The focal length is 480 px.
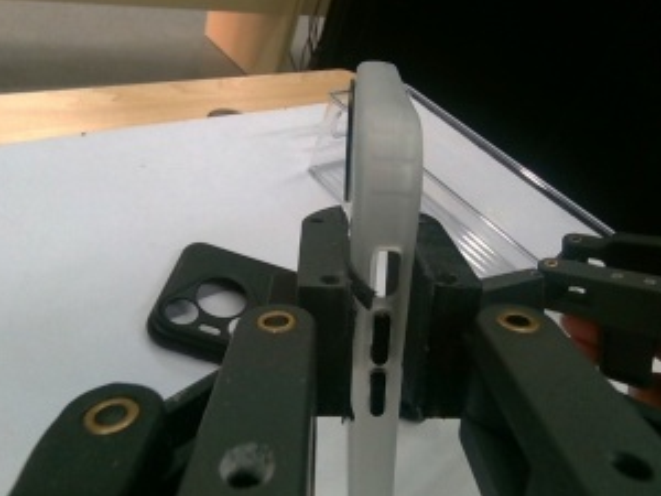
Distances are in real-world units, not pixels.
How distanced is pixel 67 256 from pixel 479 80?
1027 mm

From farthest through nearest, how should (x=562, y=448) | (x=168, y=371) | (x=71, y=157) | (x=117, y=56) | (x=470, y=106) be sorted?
(x=117, y=56) → (x=470, y=106) → (x=71, y=157) → (x=168, y=371) → (x=562, y=448)

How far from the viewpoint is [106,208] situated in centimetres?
31.4

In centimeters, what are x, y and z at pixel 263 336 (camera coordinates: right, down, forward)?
(-1.0, 1.3, 7.0)

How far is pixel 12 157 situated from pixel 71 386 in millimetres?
187

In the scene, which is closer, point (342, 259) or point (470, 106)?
point (342, 259)

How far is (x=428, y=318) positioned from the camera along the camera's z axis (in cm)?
8.0

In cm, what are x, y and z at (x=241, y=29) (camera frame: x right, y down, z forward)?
(-37.5, -91.6, 198.1)

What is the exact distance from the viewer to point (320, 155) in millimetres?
414

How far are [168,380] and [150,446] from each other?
0.204 m

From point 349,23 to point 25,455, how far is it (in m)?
1.377

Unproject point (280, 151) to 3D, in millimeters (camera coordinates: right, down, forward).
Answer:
(-44, -87, 426)

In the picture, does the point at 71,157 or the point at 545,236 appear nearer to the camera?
the point at 71,157

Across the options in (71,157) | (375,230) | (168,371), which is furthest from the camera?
(71,157)

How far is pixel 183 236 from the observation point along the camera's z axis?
0.317 m

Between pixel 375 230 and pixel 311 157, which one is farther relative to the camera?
pixel 311 157

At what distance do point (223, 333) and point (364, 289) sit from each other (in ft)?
0.611

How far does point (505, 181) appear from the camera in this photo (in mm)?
511

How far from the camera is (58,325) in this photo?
245 millimetres

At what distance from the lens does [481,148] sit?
0.550 metres

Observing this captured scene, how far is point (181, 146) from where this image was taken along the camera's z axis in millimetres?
388

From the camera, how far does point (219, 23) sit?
2.084m

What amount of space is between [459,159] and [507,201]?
7.1 cm
